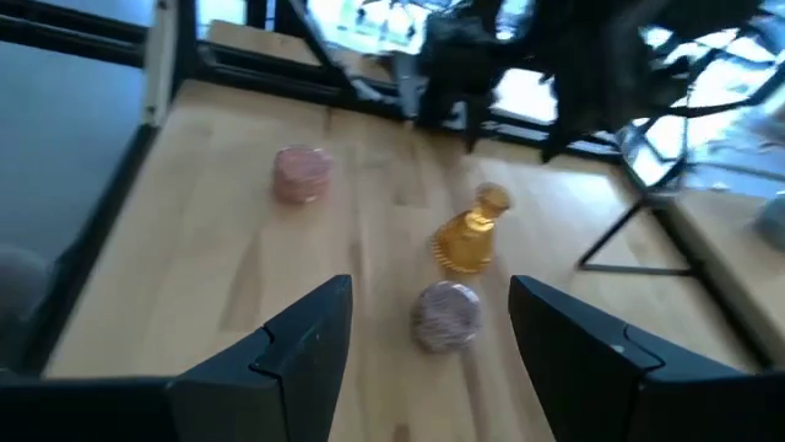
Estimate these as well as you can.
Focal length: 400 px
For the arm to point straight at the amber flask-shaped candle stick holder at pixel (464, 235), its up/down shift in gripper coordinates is 0.112 meters down.
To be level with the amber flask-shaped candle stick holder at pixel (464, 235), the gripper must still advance 0.308 meters.
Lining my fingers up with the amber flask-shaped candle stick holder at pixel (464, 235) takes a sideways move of 0.059 meters to the right.
